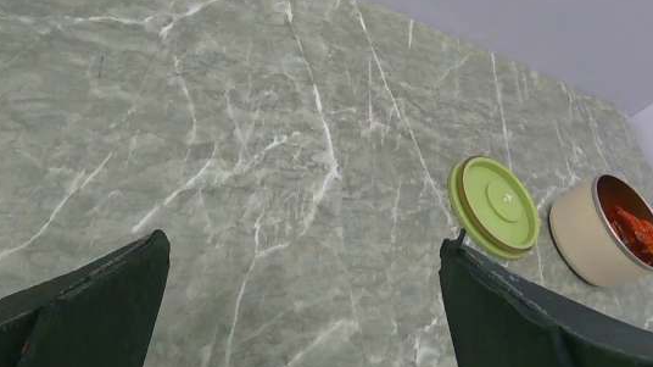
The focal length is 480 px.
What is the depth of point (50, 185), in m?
0.287
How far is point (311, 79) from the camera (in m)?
0.454
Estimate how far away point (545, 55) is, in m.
0.707
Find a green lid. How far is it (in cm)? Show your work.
Location: (491, 205)
Endpoints: (460, 162), (528, 251)
Apparent span = sqrt((528 - 460)**2 + (251 - 162)**2) = 112 px
Physical span ~ 11.1 cm
Depth = focal length * physical span / apparent span = 480 * 11.1 / 112 = 47.6 cm
